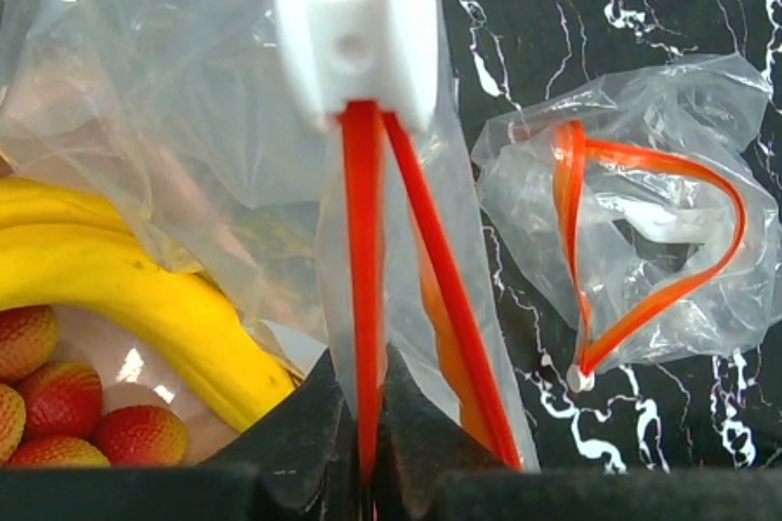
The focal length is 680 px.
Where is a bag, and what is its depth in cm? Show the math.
Pixel: (622, 200)
Opposite edges: (609, 77), (677, 356)
Size in pixels = sqrt((677 - 609)^2 + (356 - 77)^2) = 287 px
Actual size ≈ 16.8 cm
Depth = focal length * actual size / size in pixels = 680 * 16.8 / 287 = 39.8 cm
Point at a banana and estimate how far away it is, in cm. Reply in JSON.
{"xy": [91, 268], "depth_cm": 22.9}
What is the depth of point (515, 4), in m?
0.378
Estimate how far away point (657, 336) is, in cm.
38.4
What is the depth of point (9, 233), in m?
0.220
